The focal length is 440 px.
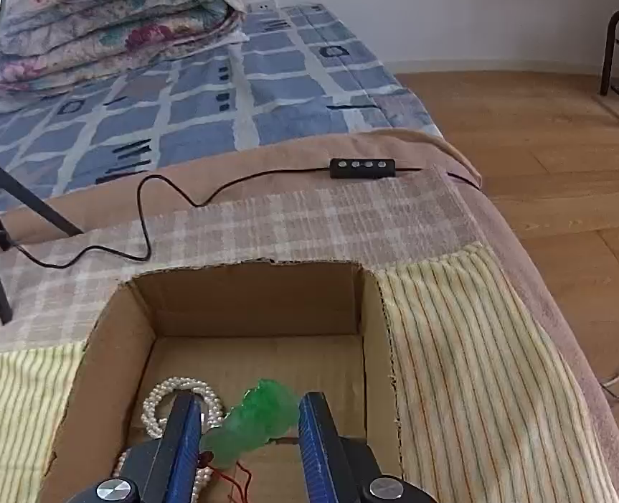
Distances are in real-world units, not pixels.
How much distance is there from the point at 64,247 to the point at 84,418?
267 millimetres

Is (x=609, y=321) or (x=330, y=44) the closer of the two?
(x=609, y=321)

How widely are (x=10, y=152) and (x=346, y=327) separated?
30.59 inches

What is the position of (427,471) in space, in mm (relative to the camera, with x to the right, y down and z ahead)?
(71, 123, 224)

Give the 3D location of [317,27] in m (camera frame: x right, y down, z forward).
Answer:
(0.036, -0.576, 1.036)

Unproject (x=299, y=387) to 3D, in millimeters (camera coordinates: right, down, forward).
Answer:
(-5, 85, 268)

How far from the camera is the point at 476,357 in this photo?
0.899 feet

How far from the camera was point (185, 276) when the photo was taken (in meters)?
0.277

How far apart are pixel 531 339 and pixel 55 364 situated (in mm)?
358

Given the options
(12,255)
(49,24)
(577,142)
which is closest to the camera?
(12,255)

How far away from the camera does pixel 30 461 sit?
0.238 meters

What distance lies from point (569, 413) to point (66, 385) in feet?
1.170

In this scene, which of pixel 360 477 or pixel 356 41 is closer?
pixel 360 477

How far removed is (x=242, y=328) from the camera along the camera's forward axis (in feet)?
0.980

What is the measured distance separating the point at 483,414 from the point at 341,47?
83.3 centimetres

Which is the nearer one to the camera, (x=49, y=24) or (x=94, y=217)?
(x=94, y=217)

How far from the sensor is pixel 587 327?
26.04 inches

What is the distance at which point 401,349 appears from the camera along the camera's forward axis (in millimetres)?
287

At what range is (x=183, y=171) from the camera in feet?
1.641

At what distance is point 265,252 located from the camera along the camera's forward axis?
1.246ft

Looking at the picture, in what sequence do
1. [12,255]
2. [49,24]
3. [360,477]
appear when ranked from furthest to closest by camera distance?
[49,24] → [12,255] → [360,477]

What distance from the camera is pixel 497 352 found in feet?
0.901

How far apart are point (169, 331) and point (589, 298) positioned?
0.750m
